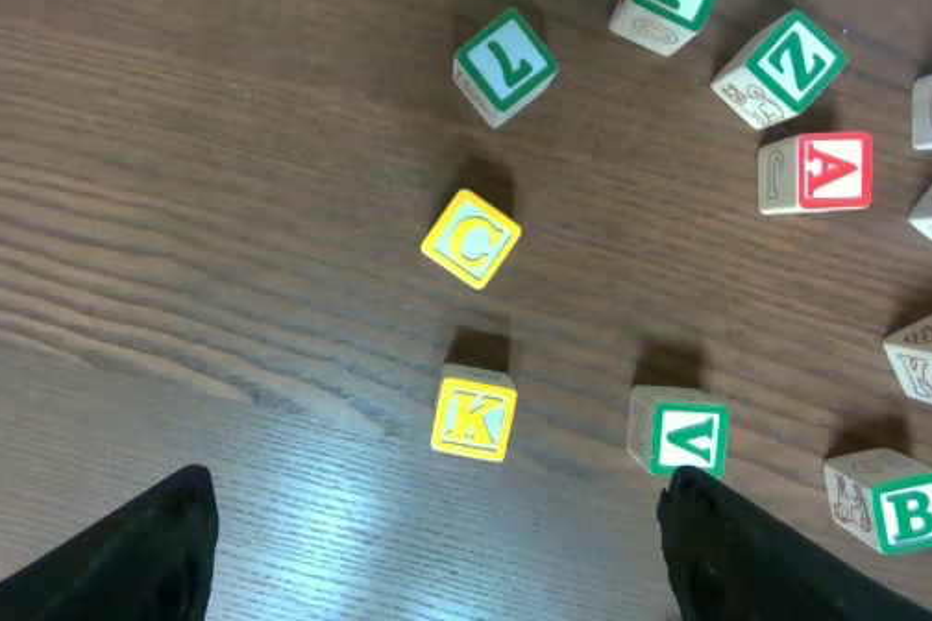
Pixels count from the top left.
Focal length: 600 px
| wrist frame vert delta from the gripper's centerline to the block located at x=788, y=63 | Up by 4.9 cm |
| tool tip to the yellow cube located at x=472, y=239 along axis | 14.8 cm |
| the block located at x=788, y=63 z-depth | 22.9 cm |
| lateral correction for the block located at x=788, y=63 | Right |
